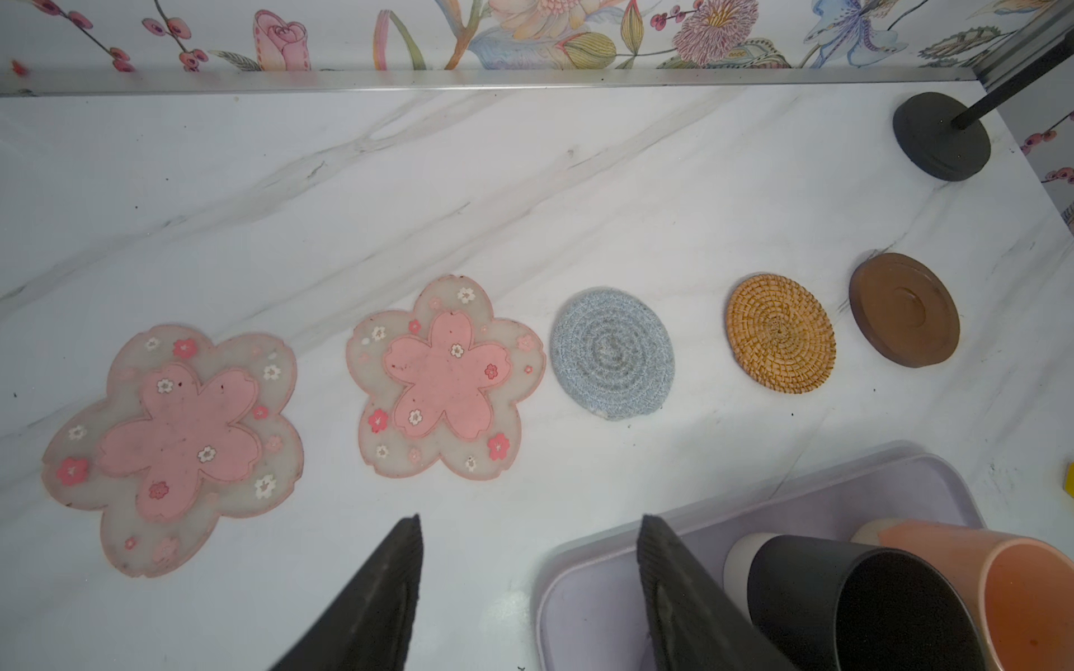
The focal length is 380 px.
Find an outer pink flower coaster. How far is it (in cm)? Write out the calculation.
Position in the image: (184, 450)
Endpoints: (115, 359), (253, 515)
Size in the image = sqrt((253 - 115)**2 + (515 - 359)**2) = 208 px
Physical size ~ 14.5 cm
Distance = focal length * physical size / size in the image = 380 * 14.5 / 208 = 26.5 cm
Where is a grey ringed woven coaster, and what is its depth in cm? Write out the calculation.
Position in the image: (613, 357)
Endpoints: (598, 288), (624, 418)
Size in the image = sqrt((624 - 598)**2 + (418 - 288)**2) = 133 px
Physical size ~ 10.5 cm
Distance = focal length * physical size / size in the image = 380 * 10.5 / 133 = 30.0 cm
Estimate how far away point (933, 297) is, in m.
0.378
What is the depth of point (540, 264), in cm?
33.7
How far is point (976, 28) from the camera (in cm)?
48.5
